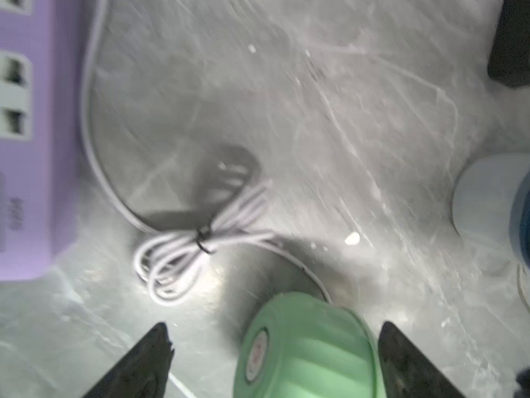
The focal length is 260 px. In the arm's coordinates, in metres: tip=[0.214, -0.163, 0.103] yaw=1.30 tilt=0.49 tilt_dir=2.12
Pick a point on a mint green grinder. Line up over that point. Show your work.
Mint green grinder: at (308, 373)
Spot straight below the gripper: (233, 249)
Gap right in the image ≈ 0.020 m
Gap up in the image ≈ -0.032 m
Image right, in the arm's axes = (cos(yaw), sin(yaw)) = (cos(1.30), sin(1.30)) = (0.267, 0.964)
Image up, in the arm's axes = (-sin(yaw), cos(yaw)) = (-0.964, 0.267)
Move = gap right * image right + gap up * image up = 0.020 * (0.267, 0.964) + (-0.032) * (-0.964, 0.267) = (0.036, 0.011) m
Target = tip + move = (0.214, -0.163) + (0.036, 0.011) = (0.250, -0.152) m
Length of the move = sqrt(0.036^2 + 0.011^2) = 0.038 m
Lined up before the move (within 0.02 m)? 0.038 >= 0.02, so no
